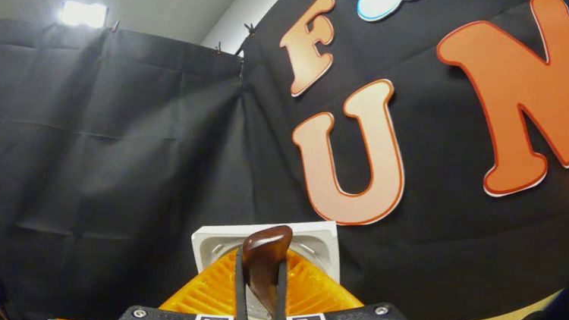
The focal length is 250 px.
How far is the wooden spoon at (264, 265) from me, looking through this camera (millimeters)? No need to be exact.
115 millimeters.

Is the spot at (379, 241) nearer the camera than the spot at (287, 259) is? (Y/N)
N.

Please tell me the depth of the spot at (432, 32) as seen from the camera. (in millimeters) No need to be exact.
271 millimeters.

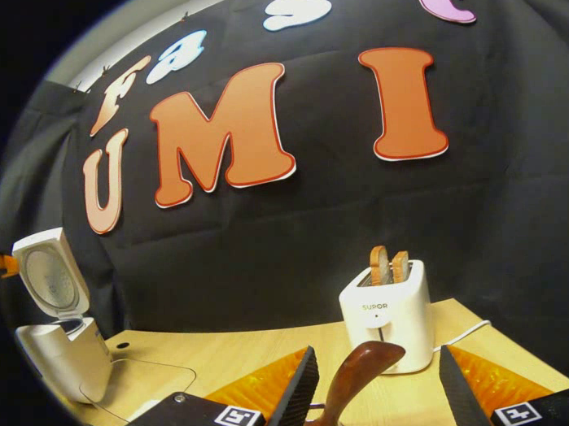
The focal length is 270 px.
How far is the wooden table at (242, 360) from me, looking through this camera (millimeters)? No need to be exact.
462 millimeters.

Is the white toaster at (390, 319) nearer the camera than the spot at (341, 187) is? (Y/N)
Y.

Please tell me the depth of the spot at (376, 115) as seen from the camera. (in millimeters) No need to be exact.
479 millimeters.

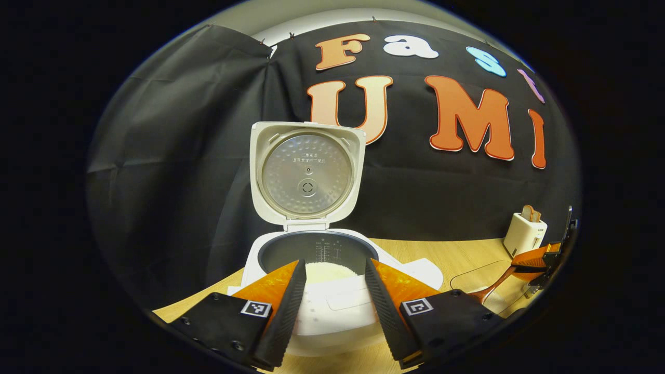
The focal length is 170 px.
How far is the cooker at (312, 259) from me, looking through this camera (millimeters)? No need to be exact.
374 millimeters.

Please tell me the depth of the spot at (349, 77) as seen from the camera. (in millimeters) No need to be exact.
488 millimeters.

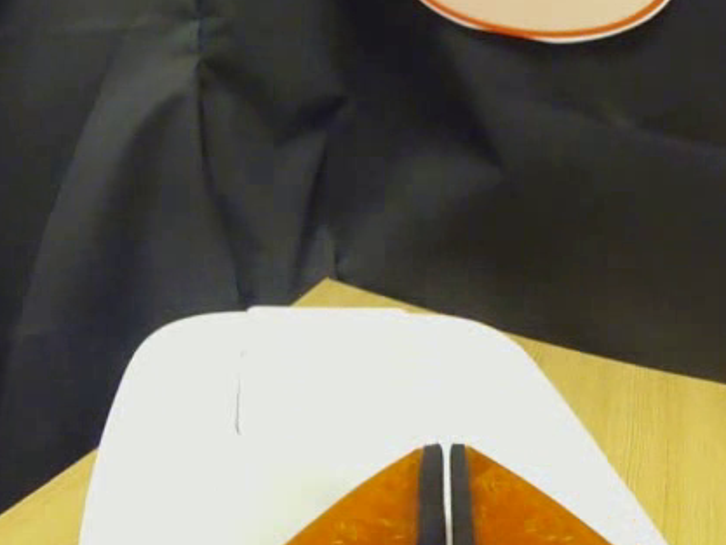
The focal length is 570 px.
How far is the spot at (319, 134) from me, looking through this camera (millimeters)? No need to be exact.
612 millimeters.

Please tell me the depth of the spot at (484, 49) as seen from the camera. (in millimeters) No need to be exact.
444 millimeters.

